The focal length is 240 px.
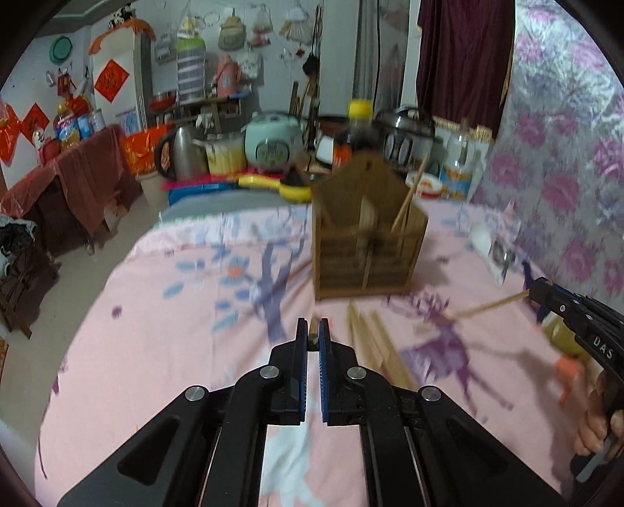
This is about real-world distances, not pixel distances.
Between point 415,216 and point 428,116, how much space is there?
2.438 feet

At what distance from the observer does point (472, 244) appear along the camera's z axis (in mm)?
468

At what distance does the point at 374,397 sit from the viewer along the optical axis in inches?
2.37

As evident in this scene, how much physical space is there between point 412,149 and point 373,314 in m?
0.724

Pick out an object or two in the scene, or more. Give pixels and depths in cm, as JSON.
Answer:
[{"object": "wooden utensil holder", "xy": [369, 230], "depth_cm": 28.1}, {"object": "dark bottle", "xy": [357, 129], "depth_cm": 28.7}, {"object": "chopstick", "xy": [410, 195], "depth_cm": 31.0}]

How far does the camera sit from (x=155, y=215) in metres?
1.507

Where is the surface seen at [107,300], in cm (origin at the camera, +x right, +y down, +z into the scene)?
(-36.8, 6.3, 31.0)

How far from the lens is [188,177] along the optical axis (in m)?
0.794

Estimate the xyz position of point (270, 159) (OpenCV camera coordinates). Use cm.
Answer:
(-14.7, -36.2, 75.9)

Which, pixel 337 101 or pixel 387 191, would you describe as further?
pixel 337 101

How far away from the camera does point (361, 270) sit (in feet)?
1.033

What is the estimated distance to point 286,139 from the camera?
72.8 cm

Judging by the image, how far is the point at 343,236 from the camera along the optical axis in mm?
283

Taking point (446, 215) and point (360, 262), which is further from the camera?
point (446, 215)

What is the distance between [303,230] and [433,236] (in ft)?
0.955

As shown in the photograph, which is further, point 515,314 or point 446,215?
point 446,215

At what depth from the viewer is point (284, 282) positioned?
1.190 ft

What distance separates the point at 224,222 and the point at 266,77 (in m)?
1.991
